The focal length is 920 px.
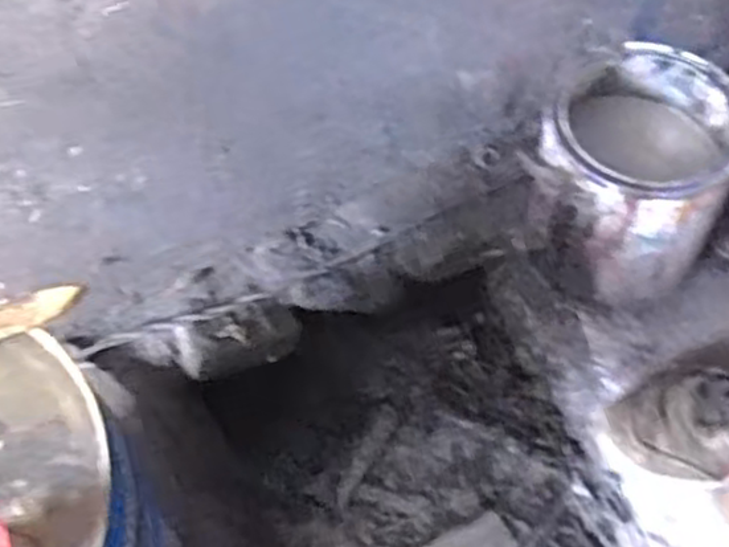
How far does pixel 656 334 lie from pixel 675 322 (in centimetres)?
2.3

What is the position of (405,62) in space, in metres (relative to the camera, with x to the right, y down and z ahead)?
(0.038, -0.193, 0.828)

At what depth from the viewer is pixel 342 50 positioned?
77.6cm

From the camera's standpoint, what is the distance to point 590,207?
767 millimetres

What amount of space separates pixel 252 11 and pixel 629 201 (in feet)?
1.09

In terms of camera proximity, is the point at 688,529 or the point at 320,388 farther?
the point at 320,388

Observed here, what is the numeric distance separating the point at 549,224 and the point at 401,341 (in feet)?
1.16

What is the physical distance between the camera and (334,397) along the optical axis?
1.12 meters

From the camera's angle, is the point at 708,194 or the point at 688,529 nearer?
the point at 708,194

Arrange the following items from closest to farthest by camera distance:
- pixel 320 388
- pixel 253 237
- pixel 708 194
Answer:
1. pixel 708 194
2. pixel 253 237
3. pixel 320 388

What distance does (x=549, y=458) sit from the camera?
1049 mm

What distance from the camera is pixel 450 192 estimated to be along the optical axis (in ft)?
3.20

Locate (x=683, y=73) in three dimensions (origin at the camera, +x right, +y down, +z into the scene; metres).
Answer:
(0.288, -0.181, 0.812)

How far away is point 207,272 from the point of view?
93.0 cm

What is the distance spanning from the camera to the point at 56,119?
68.0cm

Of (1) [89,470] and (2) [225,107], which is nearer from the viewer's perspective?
(1) [89,470]

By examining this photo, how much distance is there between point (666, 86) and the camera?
0.84m

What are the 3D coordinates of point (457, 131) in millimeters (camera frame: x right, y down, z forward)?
(97, -149, 950)

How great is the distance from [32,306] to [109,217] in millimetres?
318

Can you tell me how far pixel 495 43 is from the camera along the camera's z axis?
865 millimetres

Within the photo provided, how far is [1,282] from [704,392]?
2.005 ft

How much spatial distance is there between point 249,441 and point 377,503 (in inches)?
6.56

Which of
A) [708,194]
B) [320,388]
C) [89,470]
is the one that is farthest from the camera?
[320,388]
